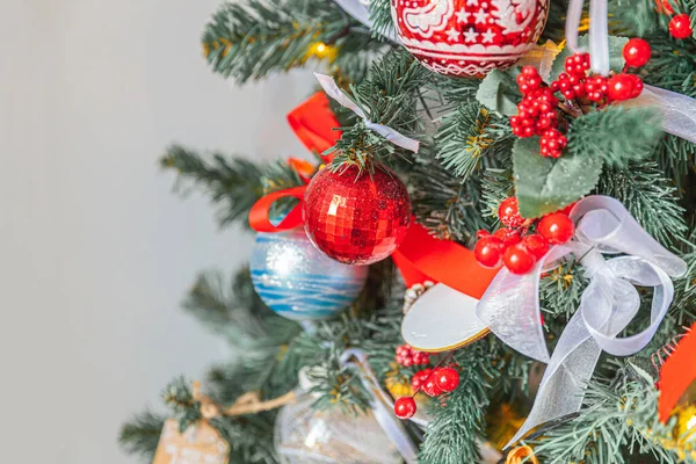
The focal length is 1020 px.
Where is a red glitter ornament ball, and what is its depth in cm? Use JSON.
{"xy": [356, 214], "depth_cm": 53.4}
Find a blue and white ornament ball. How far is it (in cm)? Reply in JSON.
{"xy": [302, 277], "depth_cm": 62.3}
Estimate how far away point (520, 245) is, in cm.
48.5
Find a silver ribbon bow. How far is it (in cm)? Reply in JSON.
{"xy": [593, 307], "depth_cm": 50.5}
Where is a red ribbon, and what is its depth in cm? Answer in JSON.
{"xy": [417, 240], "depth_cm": 58.8}
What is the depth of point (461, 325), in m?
0.550
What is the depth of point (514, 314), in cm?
50.4
